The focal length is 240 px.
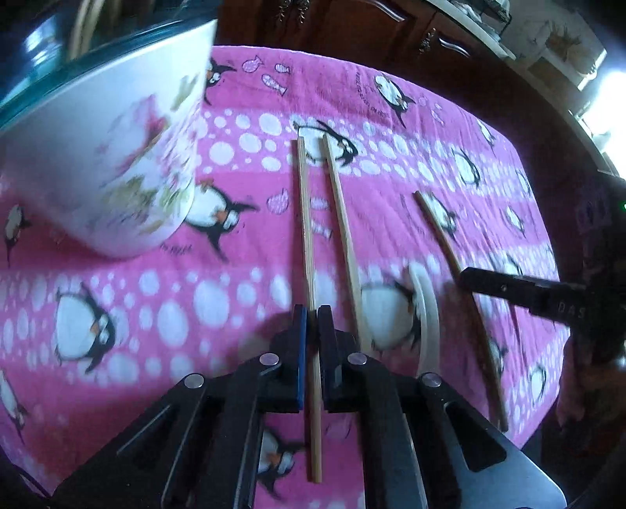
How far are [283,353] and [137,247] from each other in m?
0.094

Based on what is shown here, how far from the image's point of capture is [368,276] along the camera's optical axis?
146mm

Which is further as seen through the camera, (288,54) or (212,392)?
(288,54)

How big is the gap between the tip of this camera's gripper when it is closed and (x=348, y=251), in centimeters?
4.8

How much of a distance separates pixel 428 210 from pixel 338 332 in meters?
0.149

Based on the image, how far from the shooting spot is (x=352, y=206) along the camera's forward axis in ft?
0.547

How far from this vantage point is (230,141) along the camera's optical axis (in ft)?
0.529

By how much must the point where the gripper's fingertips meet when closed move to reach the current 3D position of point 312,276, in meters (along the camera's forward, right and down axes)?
(0.005, 0.002, -0.023)

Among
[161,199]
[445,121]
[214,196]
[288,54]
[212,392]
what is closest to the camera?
[212,392]

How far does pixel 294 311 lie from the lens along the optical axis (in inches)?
4.53

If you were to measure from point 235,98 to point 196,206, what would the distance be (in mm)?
106

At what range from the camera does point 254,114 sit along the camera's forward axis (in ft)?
0.567

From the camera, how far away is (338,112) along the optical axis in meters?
0.195

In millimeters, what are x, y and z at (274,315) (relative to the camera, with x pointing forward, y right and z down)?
(121, -18, 31)

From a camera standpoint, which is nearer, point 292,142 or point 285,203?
point 285,203

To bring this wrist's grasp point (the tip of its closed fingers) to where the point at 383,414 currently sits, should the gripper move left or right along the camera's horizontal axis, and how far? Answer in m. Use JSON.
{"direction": "right", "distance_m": 0.021}

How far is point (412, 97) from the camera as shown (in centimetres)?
21.0

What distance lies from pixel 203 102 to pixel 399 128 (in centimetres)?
18.9

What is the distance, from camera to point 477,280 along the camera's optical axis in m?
0.147

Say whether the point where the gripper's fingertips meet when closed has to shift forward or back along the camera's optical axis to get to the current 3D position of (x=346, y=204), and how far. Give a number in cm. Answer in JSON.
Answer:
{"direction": "forward", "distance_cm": 3.5}

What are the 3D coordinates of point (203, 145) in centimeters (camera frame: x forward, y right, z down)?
(15.4, -7.9, -8.2)

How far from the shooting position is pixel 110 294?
3.86 inches

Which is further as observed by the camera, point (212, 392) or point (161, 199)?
point (161, 199)

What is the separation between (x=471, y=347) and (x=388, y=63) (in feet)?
2.574

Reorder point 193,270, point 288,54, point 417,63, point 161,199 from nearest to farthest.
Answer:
point 161,199 → point 193,270 → point 288,54 → point 417,63

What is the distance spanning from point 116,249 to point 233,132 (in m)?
0.123

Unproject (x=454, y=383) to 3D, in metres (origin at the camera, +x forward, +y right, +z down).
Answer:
(0.128, 0.100, 0.088)
